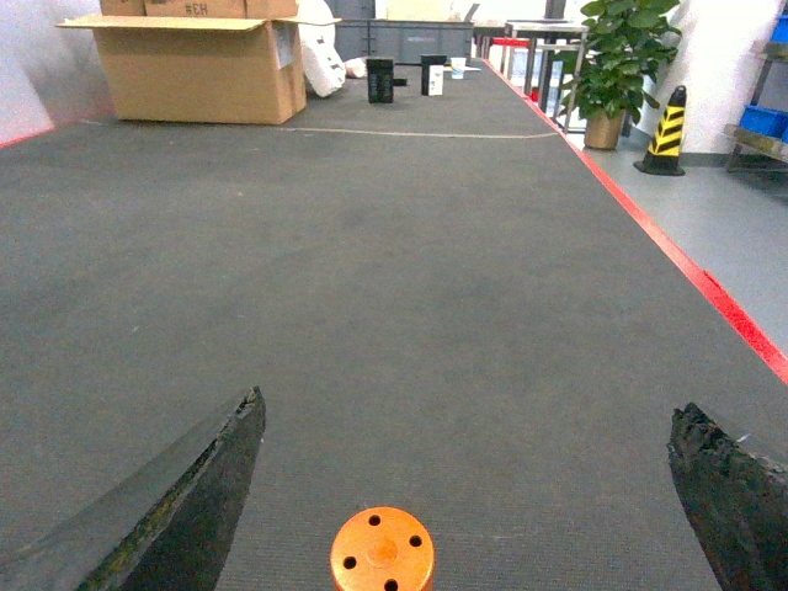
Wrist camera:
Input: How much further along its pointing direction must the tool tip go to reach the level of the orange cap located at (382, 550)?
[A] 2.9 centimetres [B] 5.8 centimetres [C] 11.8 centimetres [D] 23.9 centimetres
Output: [B] 5.8 centimetres
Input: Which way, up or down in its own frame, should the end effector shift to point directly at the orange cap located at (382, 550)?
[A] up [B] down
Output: [B] down
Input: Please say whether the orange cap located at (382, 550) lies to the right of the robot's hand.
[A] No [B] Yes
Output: [A] No
